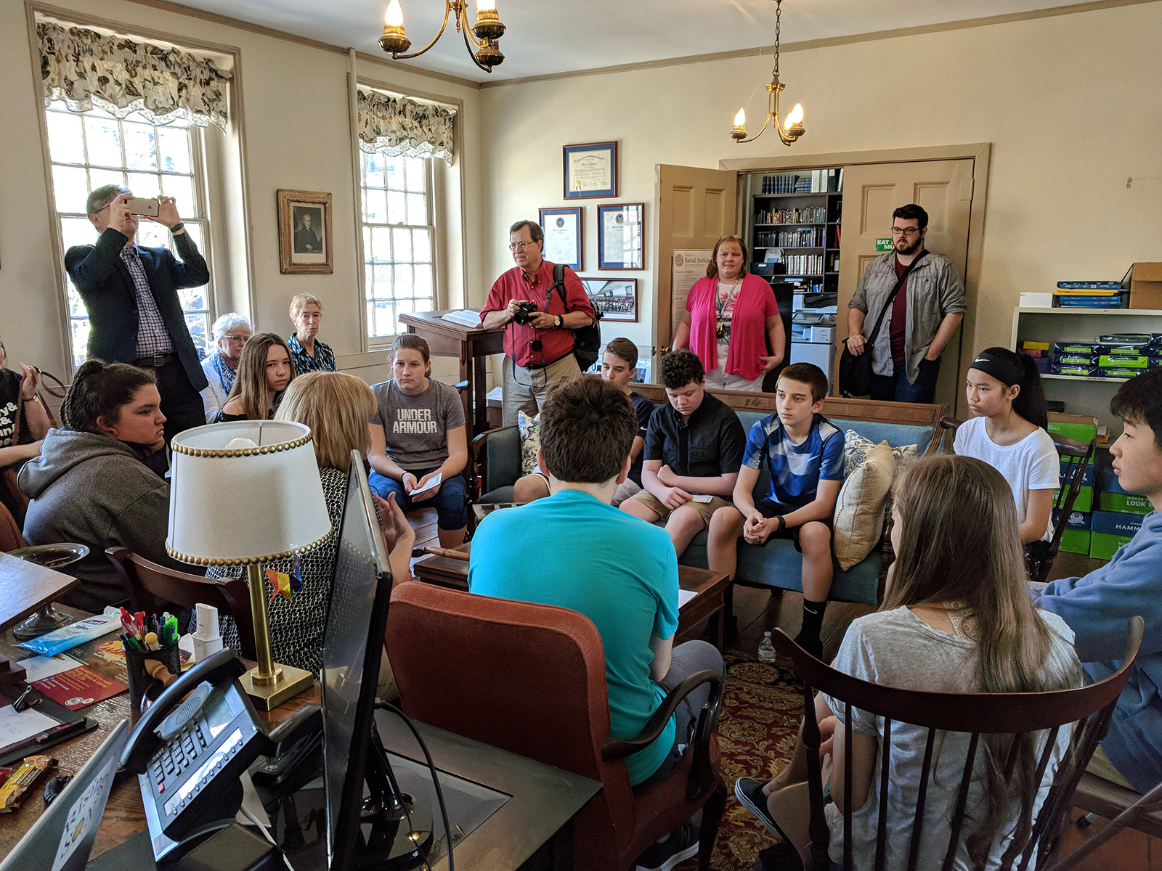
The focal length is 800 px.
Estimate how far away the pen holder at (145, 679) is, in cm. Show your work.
Edges: (138, 651), (138, 710)
True size across the view ≈ 10.0 cm
Apparent size = 710 - 651 = 59 px
Distance = focal length × true size / apparent size = 800 × 10.0 / 59 = 135.6 cm
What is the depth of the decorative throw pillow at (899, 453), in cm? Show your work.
Edges: (844, 454), (917, 454)
True size across the view ≈ 29.3 cm
Apparent size = 917 - 844 = 73 px
Distance = focal length × true size / apparent size = 800 × 29.3 / 73 = 321.1 cm
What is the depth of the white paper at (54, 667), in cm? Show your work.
Edges: (26, 678), (80, 662)
True size across the view ≈ 10.7 cm
Apparent size = √((80 - 26)² + (678 - 662)²) = 56 px
Distance = focal length × true size / apparent size = 800 × 10.7 / 56 = 152.9 cm
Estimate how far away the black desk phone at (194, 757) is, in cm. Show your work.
Edges: (228, 650), (161, 863)
True size across the view ≈ 27.4 cm
Apparent size = √((228 - 161)² + (863 - 650)²) = 223 px
Distance = focal length × true size / apparent size = 800 × 27.4 / 223 = 98.3 cm
